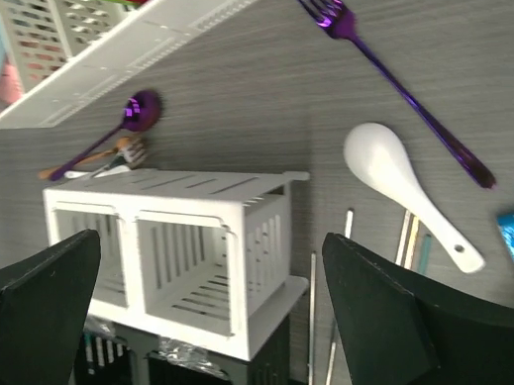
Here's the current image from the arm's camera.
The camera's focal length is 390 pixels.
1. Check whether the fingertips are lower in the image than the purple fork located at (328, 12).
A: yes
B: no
A: yes
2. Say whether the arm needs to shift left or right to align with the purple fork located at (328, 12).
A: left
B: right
B: right
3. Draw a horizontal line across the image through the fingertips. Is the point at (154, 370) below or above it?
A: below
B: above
A: below
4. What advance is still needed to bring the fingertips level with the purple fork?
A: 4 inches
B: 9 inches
B: 9 inches
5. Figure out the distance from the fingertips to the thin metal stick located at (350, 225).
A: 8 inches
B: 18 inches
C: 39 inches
A: 8 inches
